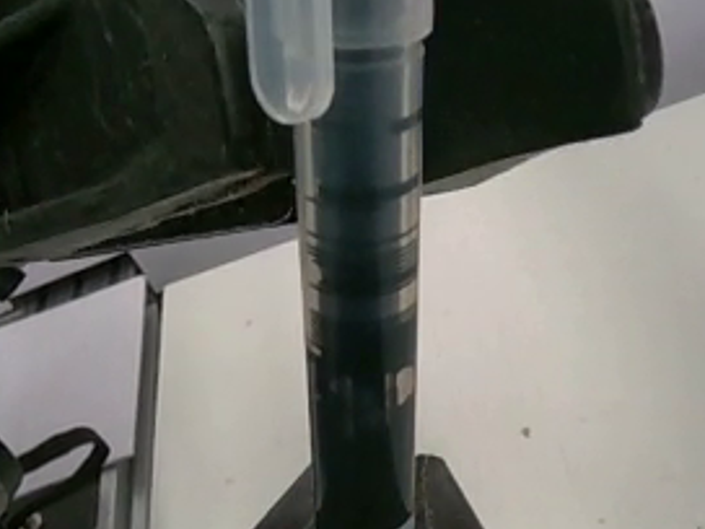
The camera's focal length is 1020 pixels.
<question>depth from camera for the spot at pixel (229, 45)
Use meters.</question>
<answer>Approximately 0.103m</answer>
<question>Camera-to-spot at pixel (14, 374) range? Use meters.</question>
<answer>Approximately 0.708m</answer>
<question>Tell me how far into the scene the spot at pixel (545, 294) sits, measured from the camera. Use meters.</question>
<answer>Approximately 0.584m</answer>
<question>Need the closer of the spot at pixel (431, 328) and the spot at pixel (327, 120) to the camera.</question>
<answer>The spot at pixel (327, 120)</answer>
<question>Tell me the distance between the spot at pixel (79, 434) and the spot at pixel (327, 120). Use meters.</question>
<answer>Approximately 0.547m</answer>
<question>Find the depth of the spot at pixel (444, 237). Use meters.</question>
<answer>Approximately 0.664m</answer>
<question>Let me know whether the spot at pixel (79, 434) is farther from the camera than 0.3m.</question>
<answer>Yes</answer>
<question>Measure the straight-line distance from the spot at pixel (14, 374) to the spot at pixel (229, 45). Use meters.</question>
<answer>Approximately 0.650m</answer>
